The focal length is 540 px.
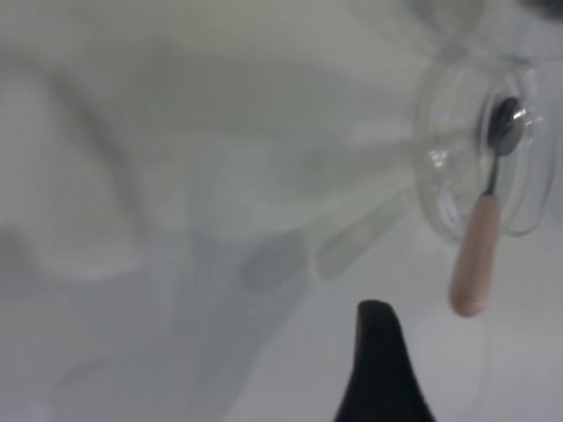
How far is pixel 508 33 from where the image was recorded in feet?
0.861

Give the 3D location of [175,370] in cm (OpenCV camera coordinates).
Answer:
(-3.2, 4.3, 15.3)

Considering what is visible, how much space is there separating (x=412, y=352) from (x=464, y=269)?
76 millimetres

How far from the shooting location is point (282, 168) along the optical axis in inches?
6.84

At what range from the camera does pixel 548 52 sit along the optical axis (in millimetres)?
295

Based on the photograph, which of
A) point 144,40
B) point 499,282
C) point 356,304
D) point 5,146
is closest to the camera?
point 5,146

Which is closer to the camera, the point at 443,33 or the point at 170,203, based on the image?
the point at 170,203

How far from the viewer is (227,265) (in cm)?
16.2

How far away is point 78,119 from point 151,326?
2.25 inches

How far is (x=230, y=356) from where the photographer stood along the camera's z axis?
16.6cm

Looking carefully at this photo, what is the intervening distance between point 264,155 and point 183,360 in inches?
2.59

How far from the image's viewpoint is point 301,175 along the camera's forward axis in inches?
7.07

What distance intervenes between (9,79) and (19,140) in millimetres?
13

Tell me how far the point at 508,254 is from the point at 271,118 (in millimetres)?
177

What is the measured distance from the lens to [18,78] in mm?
119

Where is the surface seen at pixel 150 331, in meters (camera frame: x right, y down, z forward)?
(-0.037, 0.031, 0.146)

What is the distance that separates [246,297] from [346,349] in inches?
2.19

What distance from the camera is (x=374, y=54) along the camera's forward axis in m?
0.200

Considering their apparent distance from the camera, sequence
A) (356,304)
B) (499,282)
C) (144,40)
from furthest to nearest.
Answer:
(499,282), (356,304), (144,40)

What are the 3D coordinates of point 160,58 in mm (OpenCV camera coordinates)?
(-33, -42, 141)

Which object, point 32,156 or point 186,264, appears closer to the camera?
point 32,156

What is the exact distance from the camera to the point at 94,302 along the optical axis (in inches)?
5.30

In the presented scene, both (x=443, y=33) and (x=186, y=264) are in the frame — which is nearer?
(x=186, y=264)
